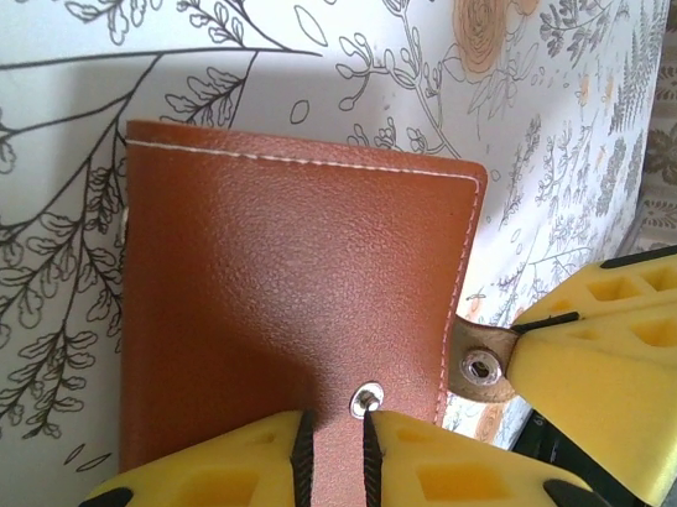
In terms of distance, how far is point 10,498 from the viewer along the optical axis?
0.07 metres

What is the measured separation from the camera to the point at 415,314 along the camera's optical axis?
10.5 centimetres

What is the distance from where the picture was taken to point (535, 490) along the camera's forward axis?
0.202 feet

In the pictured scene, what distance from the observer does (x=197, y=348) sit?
0.250ft

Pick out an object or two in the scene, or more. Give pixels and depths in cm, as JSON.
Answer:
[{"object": "metal snap stud", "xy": [366, 393], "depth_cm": 10.3}]

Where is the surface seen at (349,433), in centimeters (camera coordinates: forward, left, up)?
(10.3, -0.2, -3.9)

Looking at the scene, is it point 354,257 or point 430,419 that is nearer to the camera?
point 354,257

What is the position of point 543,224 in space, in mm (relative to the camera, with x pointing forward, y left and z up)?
(256, -108, 15)

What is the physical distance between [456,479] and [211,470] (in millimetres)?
36

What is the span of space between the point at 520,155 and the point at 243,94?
6.02 inches

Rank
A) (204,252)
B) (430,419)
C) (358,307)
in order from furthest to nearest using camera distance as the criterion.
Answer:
(430,419), (358,307), (204,252)

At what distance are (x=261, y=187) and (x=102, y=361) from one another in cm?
4.0

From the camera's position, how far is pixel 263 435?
7.9 centimetres

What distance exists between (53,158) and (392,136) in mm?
86

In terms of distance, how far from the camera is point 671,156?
488 mm

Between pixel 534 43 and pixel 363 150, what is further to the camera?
pixel 534 43

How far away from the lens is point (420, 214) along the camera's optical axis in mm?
97

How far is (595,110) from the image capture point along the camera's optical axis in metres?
0.29
